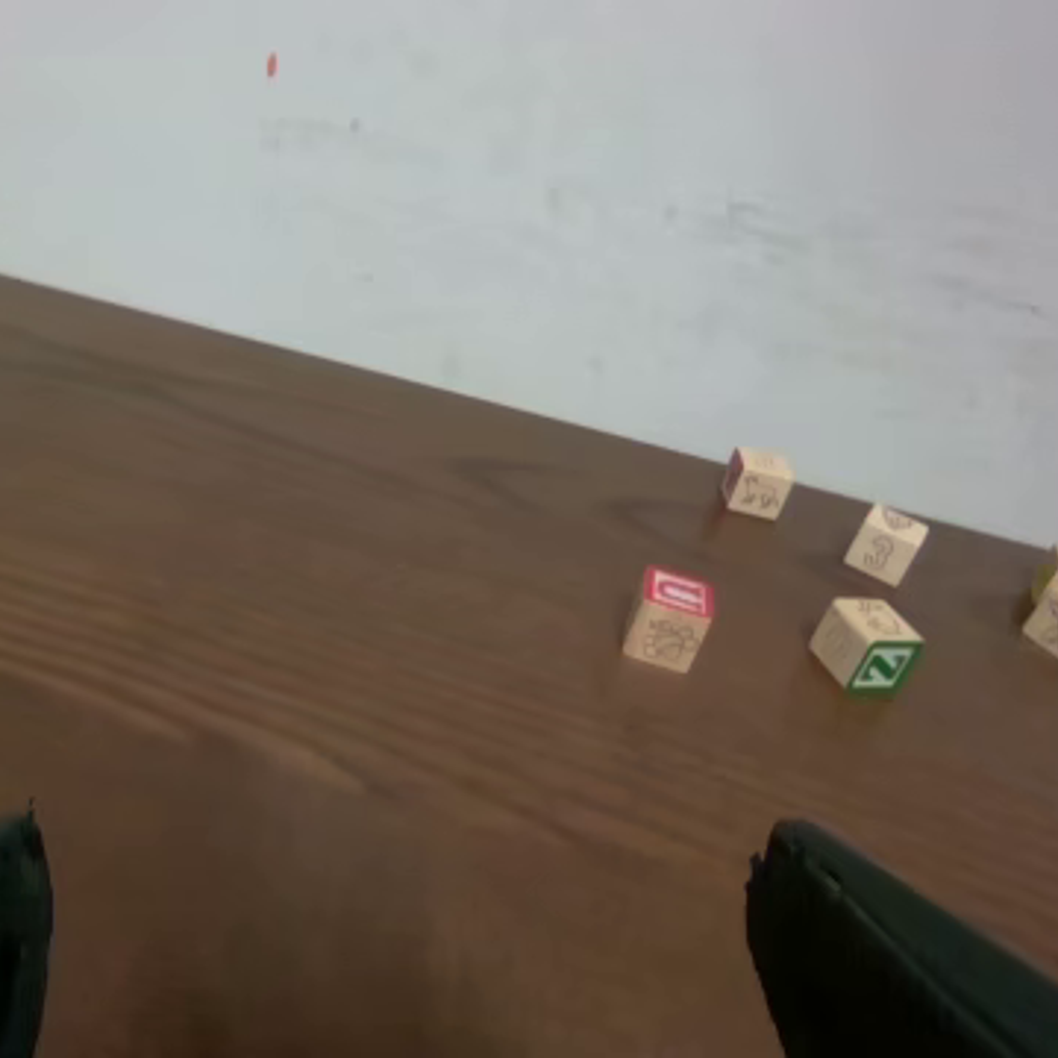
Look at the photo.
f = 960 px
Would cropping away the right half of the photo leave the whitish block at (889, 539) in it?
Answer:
no
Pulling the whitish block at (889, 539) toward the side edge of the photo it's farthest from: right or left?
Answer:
left
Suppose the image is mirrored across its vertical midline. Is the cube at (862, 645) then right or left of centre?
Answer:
left
